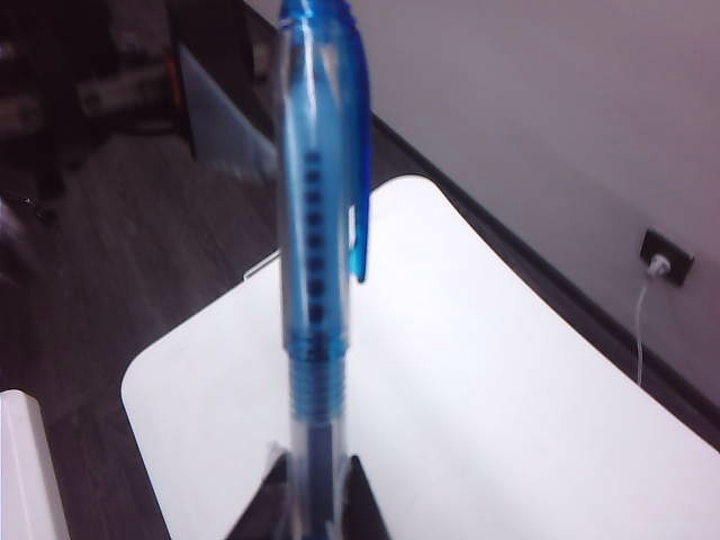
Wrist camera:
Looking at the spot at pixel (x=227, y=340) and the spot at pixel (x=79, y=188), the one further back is the spot at pixel (x=79, y=188).
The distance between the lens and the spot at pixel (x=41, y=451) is 512 mm.
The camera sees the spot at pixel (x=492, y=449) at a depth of 481 mm.
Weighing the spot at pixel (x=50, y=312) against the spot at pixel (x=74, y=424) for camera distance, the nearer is the spot at pixel (x=74, y=424).
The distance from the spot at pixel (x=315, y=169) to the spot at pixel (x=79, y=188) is 2175 mm.
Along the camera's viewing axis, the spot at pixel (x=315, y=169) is 87 mm out.
